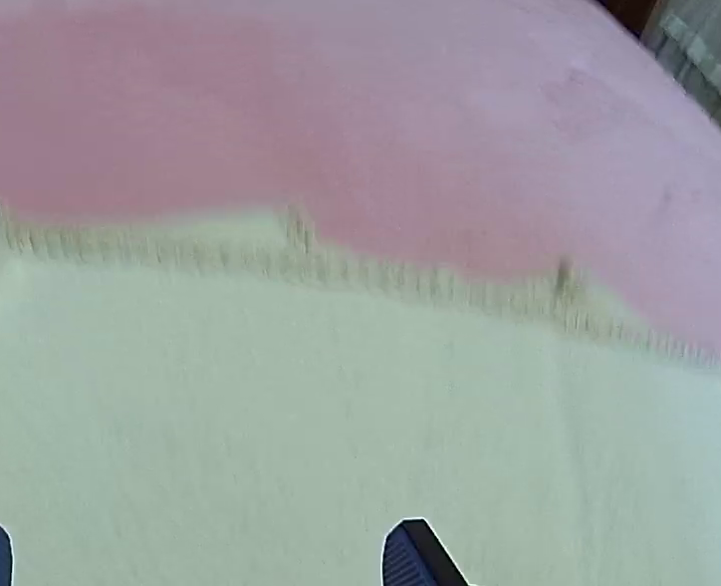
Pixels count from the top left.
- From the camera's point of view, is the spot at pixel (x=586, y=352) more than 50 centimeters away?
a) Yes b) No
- b) No
